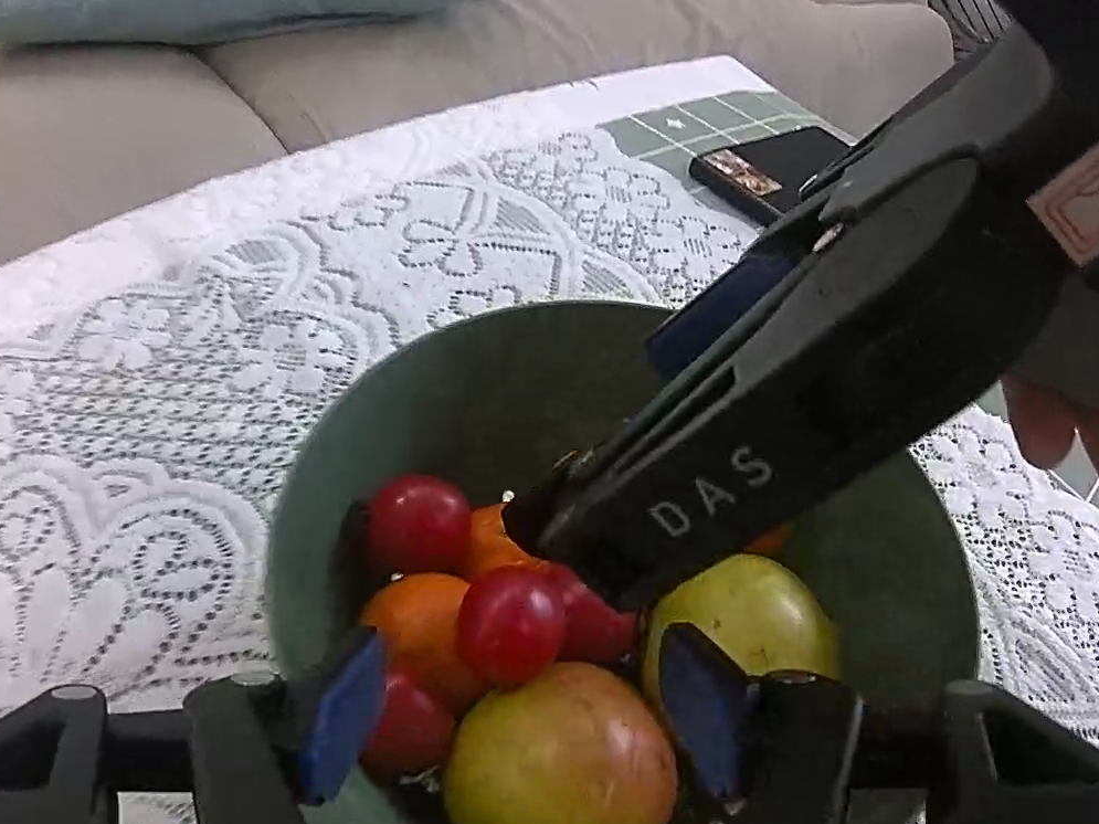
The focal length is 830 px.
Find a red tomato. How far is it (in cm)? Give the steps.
Pixel: (514, 618)
Edges: (463, 660), (555, 589)
Apparent span = √((555 − 463)² + (660 − 589)²) = 116 px
Actual span ≈ 3.2 cm
Depth = focal length × actual span ÷ apparent span = 830 × 3.2 ÷ 116 = 22.9 cm
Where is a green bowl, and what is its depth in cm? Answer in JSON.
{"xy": [489, 399], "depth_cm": 28.0}
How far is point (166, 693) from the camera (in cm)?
25.4
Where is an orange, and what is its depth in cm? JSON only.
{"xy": [415, 608], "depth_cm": 23.2}
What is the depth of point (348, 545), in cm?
24.4
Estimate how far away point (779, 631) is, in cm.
22.3
